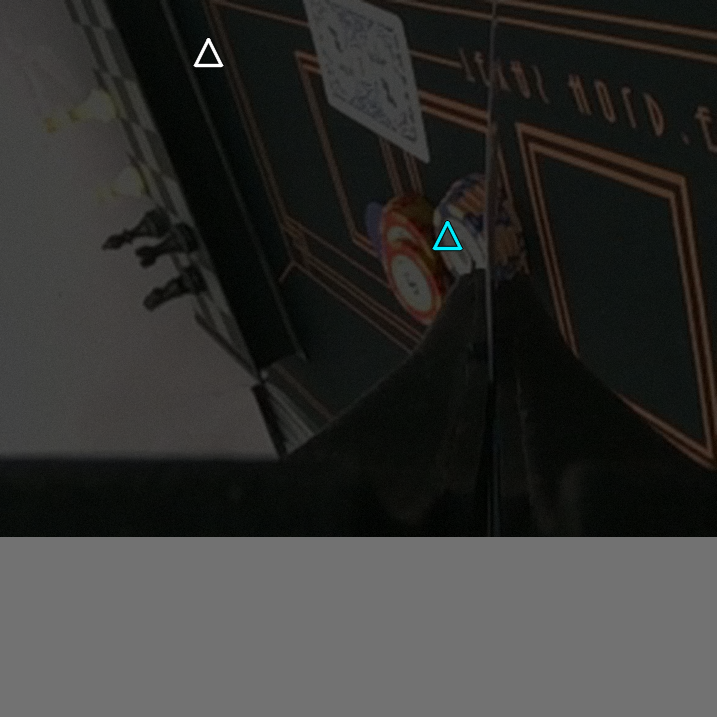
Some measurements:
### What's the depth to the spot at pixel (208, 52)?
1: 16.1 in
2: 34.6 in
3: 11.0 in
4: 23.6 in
4

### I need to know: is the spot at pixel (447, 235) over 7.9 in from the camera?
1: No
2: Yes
2

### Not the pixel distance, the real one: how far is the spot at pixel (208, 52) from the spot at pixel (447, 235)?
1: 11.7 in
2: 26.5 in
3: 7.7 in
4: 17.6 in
1

